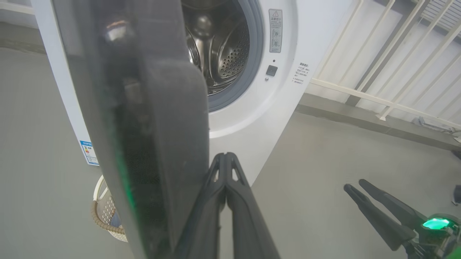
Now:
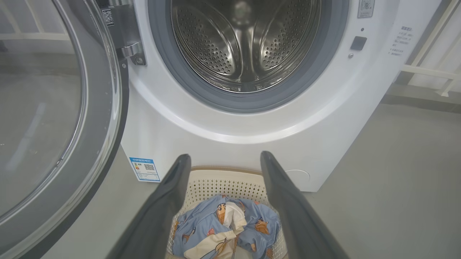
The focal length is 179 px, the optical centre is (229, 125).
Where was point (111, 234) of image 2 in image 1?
[53, 209]
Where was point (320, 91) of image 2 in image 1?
[245, 103]
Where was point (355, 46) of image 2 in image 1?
[269, 73]
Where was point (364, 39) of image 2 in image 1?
[276, 68]
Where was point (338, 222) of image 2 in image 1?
[261, 212]
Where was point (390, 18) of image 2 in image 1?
[292, 55]
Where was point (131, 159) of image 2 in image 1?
[81, 142]
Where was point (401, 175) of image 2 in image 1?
[325, 180]
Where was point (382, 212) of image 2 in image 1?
[300, 208]
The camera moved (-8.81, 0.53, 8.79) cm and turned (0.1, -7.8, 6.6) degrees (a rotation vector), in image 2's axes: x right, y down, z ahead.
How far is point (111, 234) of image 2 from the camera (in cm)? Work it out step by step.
Match in image 1: (53, 209)
Lens distortion: too large to triangulate
Depth ≈ 43.8 cm
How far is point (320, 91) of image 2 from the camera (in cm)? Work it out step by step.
Match in image 1: (245, 103)
Lens distortion: small
With the camera's turn undone = (245, 103) rotated by (-0.1, 7.8, -6.6) degrees = (267, 100)
Shift in x = 267 − 320 = -53 px
Pixels from centre = 267 − 229 = 38 px
Depth = (focal length × move right − pixels from centre × move ahead) ÷ shift = (179 × (-8.81) − 38 × 8.79) ÷ (-53) = (-1576.99 − 334.02) ÷ (-53) = -1911.01 ÷ (-53) = 36.1 cm
